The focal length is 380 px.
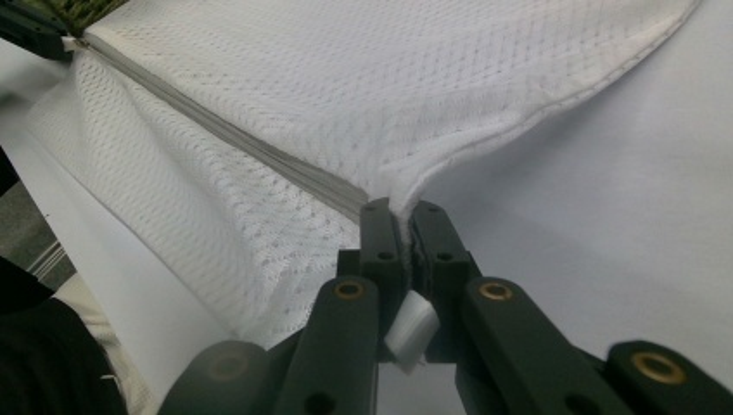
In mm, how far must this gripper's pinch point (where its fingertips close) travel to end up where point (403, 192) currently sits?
11

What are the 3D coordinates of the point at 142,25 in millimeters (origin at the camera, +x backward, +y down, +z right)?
(-314, -153, -188)

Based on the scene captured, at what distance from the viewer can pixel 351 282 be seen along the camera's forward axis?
0.243 feet

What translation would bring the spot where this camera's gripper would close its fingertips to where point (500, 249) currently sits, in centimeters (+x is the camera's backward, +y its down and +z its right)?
(-3.2, 1.0, 4.3)

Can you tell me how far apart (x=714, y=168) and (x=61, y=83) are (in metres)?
0.45

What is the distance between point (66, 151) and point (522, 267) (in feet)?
1.03

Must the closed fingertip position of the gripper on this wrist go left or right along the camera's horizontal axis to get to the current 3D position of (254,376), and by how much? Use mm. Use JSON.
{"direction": "left", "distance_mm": 25}

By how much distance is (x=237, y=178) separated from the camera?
190mm

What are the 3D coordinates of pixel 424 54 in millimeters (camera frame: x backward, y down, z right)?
(-207, -84, 32)

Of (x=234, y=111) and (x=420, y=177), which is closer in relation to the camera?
(x=420, y=177)

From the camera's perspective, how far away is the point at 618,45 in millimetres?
169

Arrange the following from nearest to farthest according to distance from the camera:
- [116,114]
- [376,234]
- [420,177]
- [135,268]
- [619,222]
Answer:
1. [376,234]
2. [420,177]
3. [619,222]
4. [135,268]
5. [116,114]

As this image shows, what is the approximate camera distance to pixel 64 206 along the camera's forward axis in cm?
24.2

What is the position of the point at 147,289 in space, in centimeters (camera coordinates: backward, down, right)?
(-18.7, 4.2, -10.9)

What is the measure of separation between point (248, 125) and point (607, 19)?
185 mm

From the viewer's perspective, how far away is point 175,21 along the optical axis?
0.31 m

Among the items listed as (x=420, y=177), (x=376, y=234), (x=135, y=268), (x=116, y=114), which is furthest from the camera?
(x=116, y=114)

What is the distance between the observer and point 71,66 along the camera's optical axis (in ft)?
1.06

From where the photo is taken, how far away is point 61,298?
34.0cm

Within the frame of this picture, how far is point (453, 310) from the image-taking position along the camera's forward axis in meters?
0.08

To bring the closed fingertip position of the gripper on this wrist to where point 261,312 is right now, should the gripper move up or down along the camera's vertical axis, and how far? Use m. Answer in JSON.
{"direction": "down", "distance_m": 0.036}

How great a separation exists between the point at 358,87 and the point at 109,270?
0.551ft

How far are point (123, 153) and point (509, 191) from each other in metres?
0.24

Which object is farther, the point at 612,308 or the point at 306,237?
the point at 306,237

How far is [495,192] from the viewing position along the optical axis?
0.514 ft

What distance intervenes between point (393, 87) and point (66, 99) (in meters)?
0.28

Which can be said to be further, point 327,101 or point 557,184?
point 327,101
